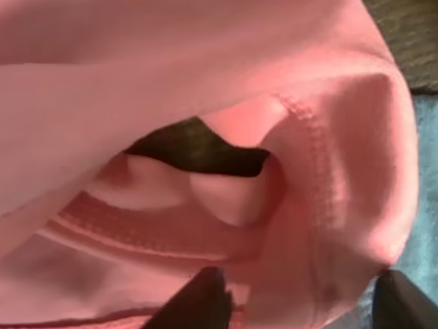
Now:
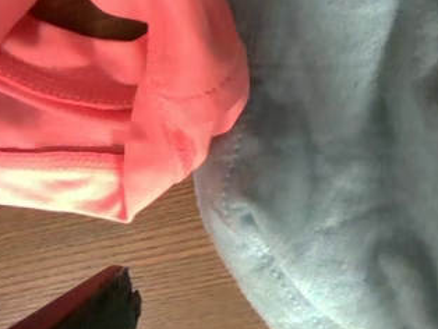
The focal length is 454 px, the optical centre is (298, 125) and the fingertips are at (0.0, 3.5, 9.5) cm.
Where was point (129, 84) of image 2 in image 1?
[239, 225]
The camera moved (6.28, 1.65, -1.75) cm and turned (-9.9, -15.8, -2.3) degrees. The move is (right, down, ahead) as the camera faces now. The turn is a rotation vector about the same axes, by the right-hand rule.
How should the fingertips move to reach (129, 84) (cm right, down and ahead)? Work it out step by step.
Same point in image 1: (239, 225)
Lens distortion: small
Corrected for the turn = (239, 225) rotated by (9.9, 15.8, 2.3) degrees = (363, 145)
Shift in x = 363 - 129 = 234 px
Pixels from centre = 363 - 298 = 65 px
Depth = (focal length * move right - pixels from centre * move ahead) / shift = (454 * 6.28 - 65 * (-1.75)) / 234 = (2851.12 - (-113.75)) / 234 = 2964.87 / 234 = 12.7 cm
Right of the camera = (x - centre x) * depth / focal length = (129 - 298) * 12.7 / 454 = -4.7 cm
Down from the camera = (y - centre y) * depth / focal length = (84 - 125) * 12.7 / 454 = -1.1 cm
Offset = (right, down, depth) - fingertips = (-4.7, -1.1, 12.7) - (0.0, 3.5, 9.5) = (-4.7, -4.6, 3.2) cm
Between the fingers? no
